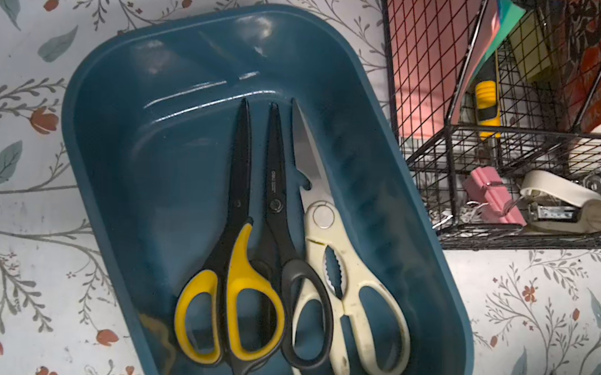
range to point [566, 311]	0.289 metres
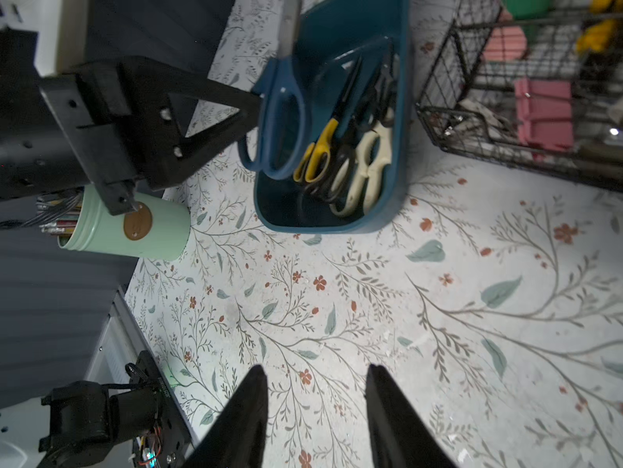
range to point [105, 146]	0.131 metres
